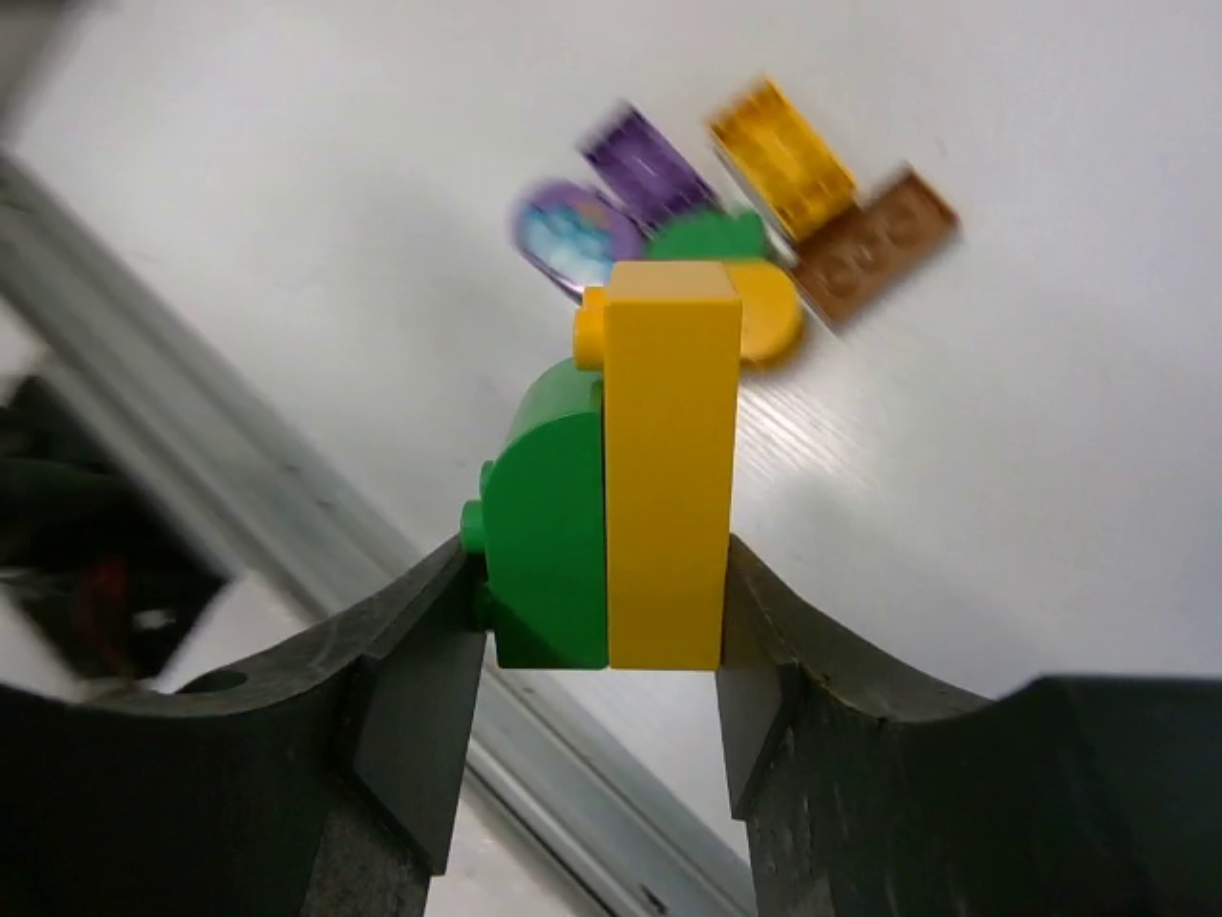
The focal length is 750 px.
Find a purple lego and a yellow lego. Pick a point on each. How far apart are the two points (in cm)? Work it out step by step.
Purple lego: at (638, 163), depth ≈ 32.4 cm
Yellow lego: at (760, 132), depth ≈ 30.0 cm
Difference in the image plane ≈ 4.9 cm
Depth difference = 32.4 - 30.0 = 2.4 cm
Distance = √(difference in the image plane² + depth difference²) = √(4.9² + 2.4²) = 5.5 cm
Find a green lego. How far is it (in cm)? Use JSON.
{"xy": [531, 524], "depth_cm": 12.0}
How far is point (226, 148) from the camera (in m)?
0.422
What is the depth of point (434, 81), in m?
0.383
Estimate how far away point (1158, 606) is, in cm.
26.7
